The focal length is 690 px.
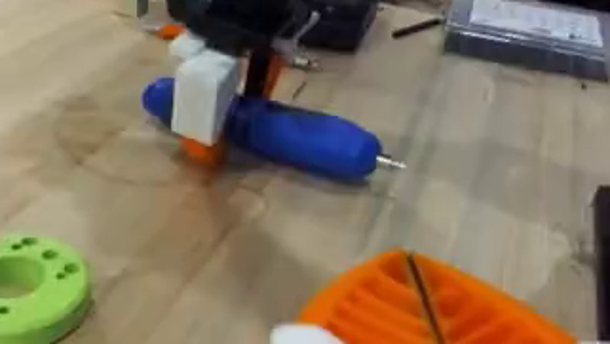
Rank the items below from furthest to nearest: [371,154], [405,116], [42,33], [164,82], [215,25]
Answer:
[42,33] → [405,116] → [164,82] → [371,154] → [215,25]

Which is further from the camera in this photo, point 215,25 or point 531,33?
point 531,33

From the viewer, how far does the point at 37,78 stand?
64.7cm

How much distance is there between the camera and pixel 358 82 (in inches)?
29.04

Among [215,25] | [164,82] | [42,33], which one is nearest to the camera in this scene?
[215,25]

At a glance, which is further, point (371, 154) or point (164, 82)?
point (164, 82)

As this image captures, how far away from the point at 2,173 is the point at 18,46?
0.823 ft

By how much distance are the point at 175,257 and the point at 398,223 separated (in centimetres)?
17.1

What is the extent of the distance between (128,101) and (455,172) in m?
0.296

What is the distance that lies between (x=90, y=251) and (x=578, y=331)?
0.314 meters

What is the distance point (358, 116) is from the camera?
665mm

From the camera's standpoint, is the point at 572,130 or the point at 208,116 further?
the point at 572,130

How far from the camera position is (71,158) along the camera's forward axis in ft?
1.743

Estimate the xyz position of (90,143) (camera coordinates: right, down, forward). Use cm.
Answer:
(-17.5, -2.3, 55.5)

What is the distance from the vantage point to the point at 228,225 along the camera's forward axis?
486mm

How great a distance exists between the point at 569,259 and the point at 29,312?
370 millimetres

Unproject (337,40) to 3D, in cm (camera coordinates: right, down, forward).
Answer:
(3.4, -14.4, 79.2)

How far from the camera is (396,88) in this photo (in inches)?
28.97

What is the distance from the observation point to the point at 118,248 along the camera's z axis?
444mm

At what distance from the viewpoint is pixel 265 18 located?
493mm

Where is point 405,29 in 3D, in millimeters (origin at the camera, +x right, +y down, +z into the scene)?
(122, -174, 892)

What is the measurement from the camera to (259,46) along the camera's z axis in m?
0.503

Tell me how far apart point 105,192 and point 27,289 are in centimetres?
12.3
